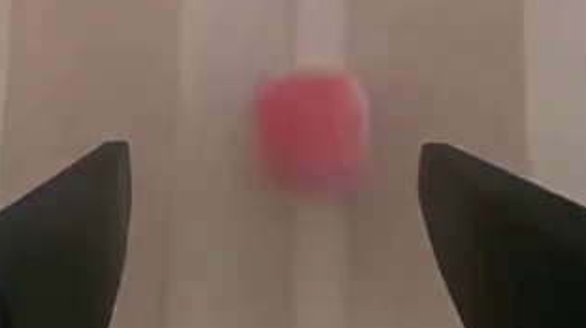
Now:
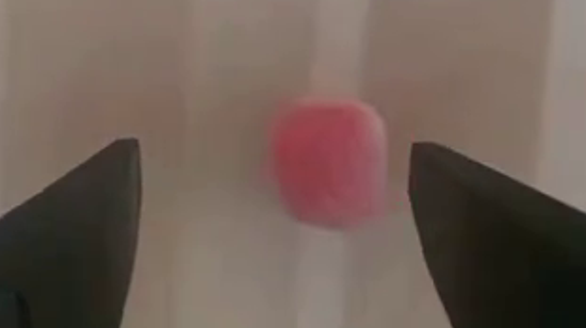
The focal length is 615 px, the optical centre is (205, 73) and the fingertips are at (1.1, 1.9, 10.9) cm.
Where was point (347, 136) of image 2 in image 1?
[332, 105]
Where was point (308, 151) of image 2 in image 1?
[293, 120]
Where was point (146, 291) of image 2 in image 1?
[138, 283]
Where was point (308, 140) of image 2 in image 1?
[293, 110]
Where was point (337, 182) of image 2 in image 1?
[324, 147]
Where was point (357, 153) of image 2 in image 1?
[342, 119]
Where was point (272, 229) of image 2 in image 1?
[264, 210]
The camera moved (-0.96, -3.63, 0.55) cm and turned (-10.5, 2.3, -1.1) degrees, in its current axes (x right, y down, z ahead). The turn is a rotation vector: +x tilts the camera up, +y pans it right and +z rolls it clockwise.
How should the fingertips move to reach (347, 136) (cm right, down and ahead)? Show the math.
Same point in image 1: (332, 105)
Lens distortion: small
With the camera's turn undone = (332, 105) rotated by (10.5, -2.3, 1.1) degrees = (308, -6)
Disparity in y = -6 - 136 = -142 px
Pixels from centre = -6 - 73 = -79 px
Depth = (focal length * move down - pixels from centre * move ahead) / disparity = (615 * (-3.63) - (-79) * 0.55) / (-142) = (-2232.45 - (-43.45)) / (-142) = -2189 / (-142) = 15.4 cm
Right of the camera = (x - centre x) * depth / focal length = (347 - 205) * 15.4 / 615 = 3.6 cm
Down from the camera = (y - centre y) * depth / focal length = (136 - 73) * 15.4 / 615 = 1.6 cm
Offset = (right, down, depth) - fingertips = (3.6, 1.6, 15.4) - (1.1, 1.9, 10.9) = (2.5, -0.3, 4.5) cm
Between the fingers? no
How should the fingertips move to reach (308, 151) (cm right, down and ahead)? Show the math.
Same point in image 1: (293, 120)
Lens distortion: small
With the camera's turn undone = (293, 120) rotated by (10.5, -2.3, 1.1) degrees = (268, 8)
Disparity in y = 8 - 151 = -143 px
Pixels from centre = 8 - 73 = -65 px
Depth = (focal length * move down - pixels from centre * move ahead) / disparity = (615 * (-3.63) - (-65) * 0.55) / (-143) = (-2232.45 - (-35.75)) / (-143) = -2196.7 / (-143) = 15.4 cm
Right of the camera = (x - centre x) * depth / focal length = (308 - 205) * 15.4 / 615 = 2.6 cm
Down from the camera = (y - centre y) * depth / focal length = (151 - 73) * 15.4 / 615 = 2.0 cm
Offset = (right, down, depth) - fingertips = (2.6, 2.0, 15.4) - (1.1, 1.9, 10.9) = (1.5, 0.1, 4.5) cm
Between the fingers? no
